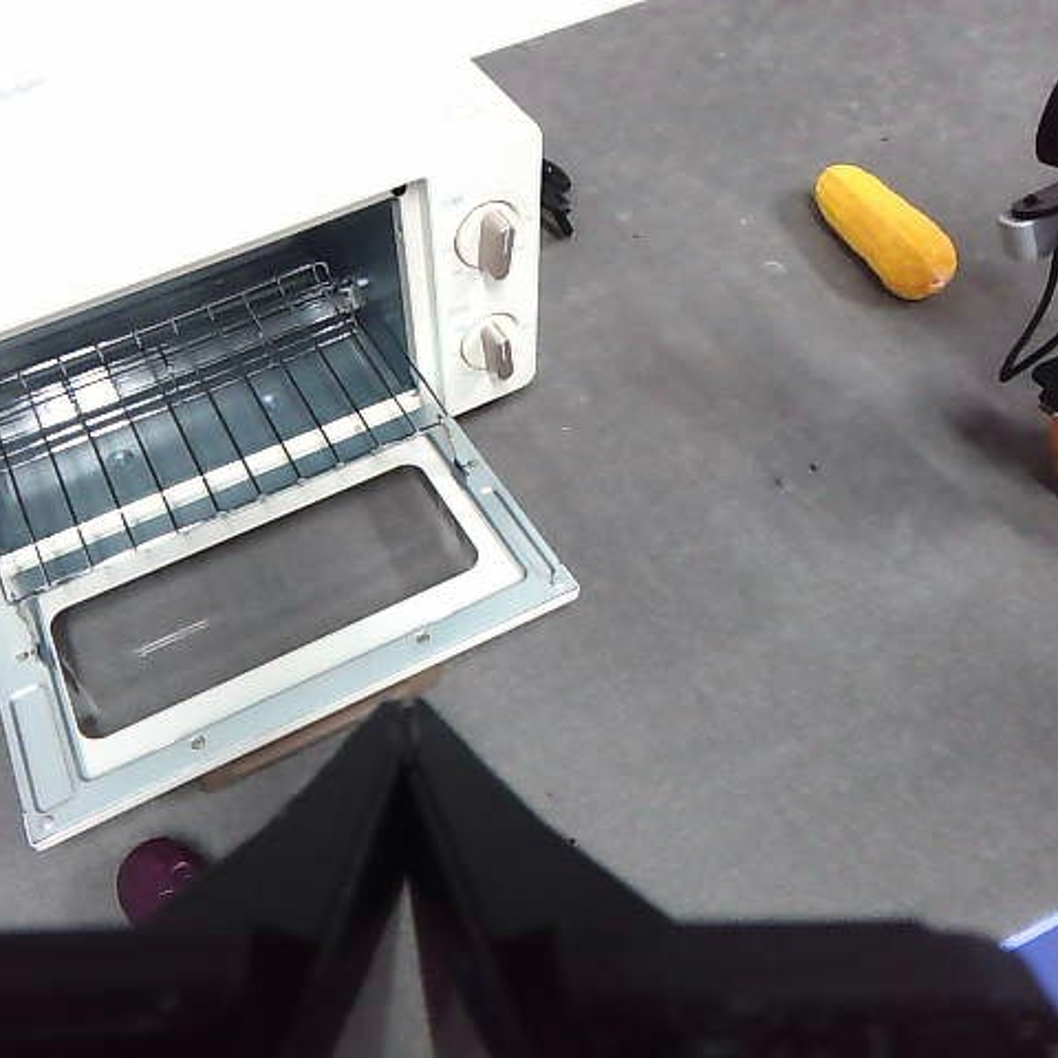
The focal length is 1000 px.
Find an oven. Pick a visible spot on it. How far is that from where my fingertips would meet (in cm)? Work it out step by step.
Where the fingertips would meet: at (410, 770), depth ≈ 12.3 cm
Oven: at (157, 430), depth ≈ 61.4 cm
Ahead = object depth − fingertip depth = 61.4 − 12.3 = 49.1 cm
Right of the fingertips ≈ -15.1 cm
Down from the fingertips ≈ -9.1 cm
Total distance = √(ahead² + right² + down²) = √(49.1² + (-15.1)² + (-9.1)²) = 52.2 cm
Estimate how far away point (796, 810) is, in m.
0.482
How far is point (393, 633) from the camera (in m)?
0.516
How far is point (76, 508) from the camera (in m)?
0.581
